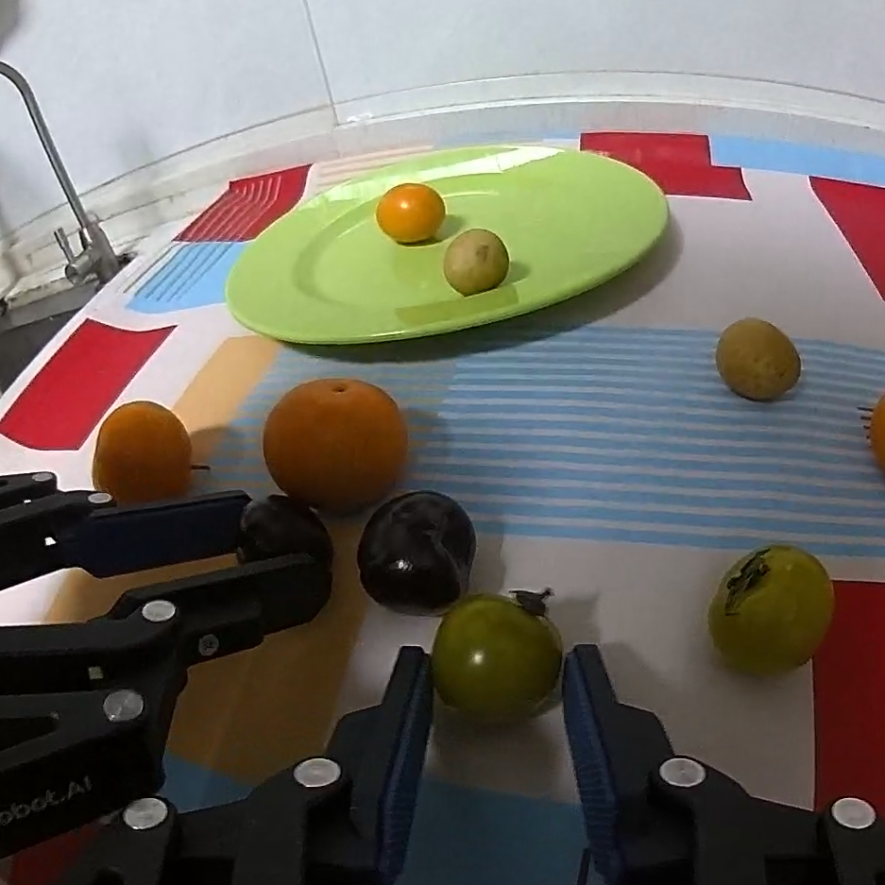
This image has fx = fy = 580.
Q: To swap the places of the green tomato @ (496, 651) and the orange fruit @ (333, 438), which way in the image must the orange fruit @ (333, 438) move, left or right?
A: right
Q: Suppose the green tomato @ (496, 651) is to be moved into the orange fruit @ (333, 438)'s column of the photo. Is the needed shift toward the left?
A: yes
